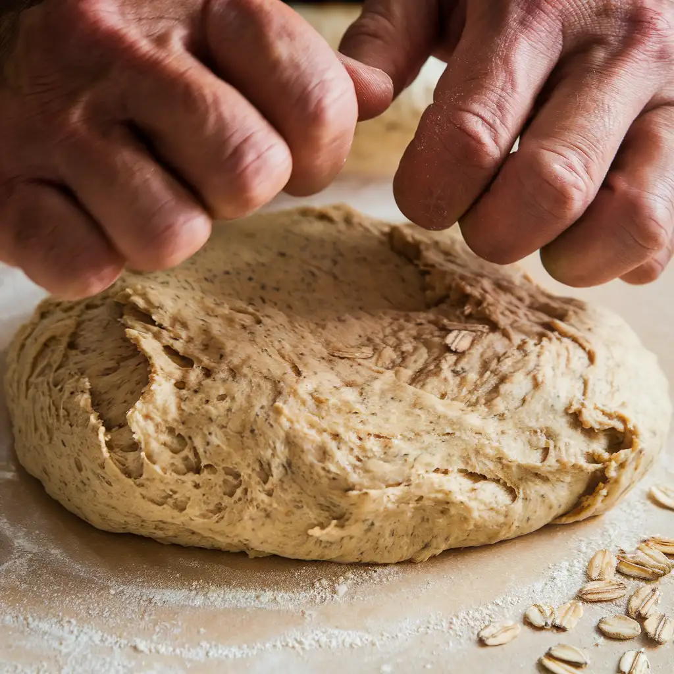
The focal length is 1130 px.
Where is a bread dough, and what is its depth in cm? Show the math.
Position in the image: (332, 395)
Opposite edges: (6, 386), (667, 399)
Span in pixels = sqrt((667 - 6)^2 + (399 - 386)^2) = 661 px
True span ≈ 21.5 cm
Distance from the camera = focal length * true span / span in pixels = 1130 * 21.5 / 661 = 36.8 cm
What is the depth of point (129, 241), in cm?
29.9
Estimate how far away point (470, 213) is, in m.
0.368
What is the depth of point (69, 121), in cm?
30.0
